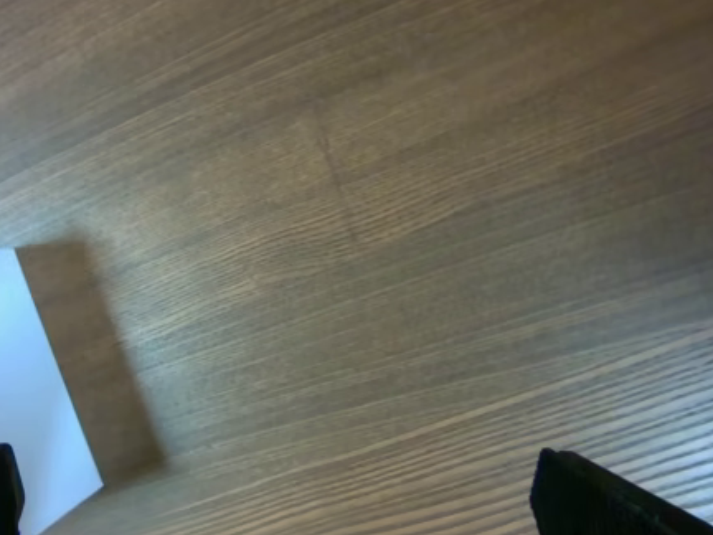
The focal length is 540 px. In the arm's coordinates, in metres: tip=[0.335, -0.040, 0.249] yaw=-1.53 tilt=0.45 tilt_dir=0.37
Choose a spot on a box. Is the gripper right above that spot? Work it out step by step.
Box: at (15, 407)
Where the gripper would land: (354, 328)
Error right in the picture ≈ -0.210 m
Error up in the picture ≈ -0.050 m
Picture right, in the arm's axes = (cos(yaw), sin(yaw)) = (cos(-1.53), sin(-1.53)) = (0.041, -0.999)
Picture up, in the arm's axes = (-sin(yaw), cos(yaw)) = (0.999, 0.041)
Move = error right × picture right + error up × picture up = -0.210 × (0.041, -0.999) + (-0.050) × (0.999, 0.041) = (-0.059, 0.208) m
Goal = tip + move = (0.335, -0.040) + (-0.059, 0.208) = (0.276, 0.168) m
Distance to move = √((-0.059)² + 0.208²) = 0.216 m
Lined up (within 0.02 m)? 0.216 ≥ 0.02, so no
